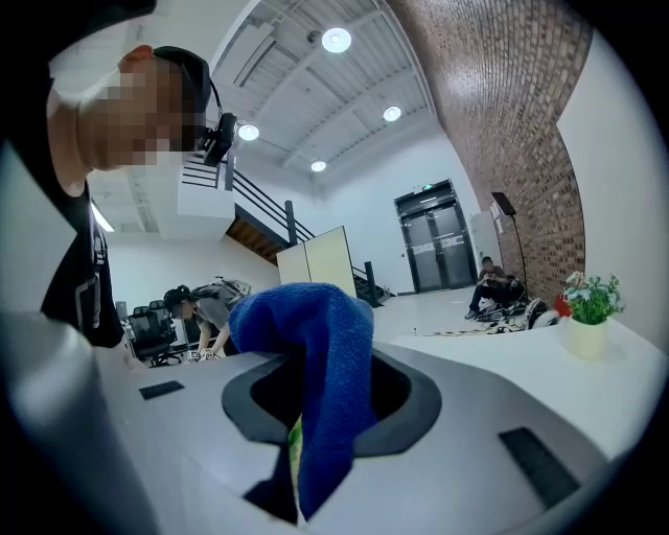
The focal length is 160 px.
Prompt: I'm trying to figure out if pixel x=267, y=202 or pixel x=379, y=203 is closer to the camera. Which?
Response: pixel x=267, y=202

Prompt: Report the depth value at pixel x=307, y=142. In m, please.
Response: 4.74

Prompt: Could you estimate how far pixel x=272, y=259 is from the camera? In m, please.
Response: 4.64

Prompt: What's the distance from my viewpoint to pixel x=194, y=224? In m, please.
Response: 2.45

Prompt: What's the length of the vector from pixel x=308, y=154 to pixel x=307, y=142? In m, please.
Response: 0.84

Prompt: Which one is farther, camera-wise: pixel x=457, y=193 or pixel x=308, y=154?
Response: pixel x=308, y=154

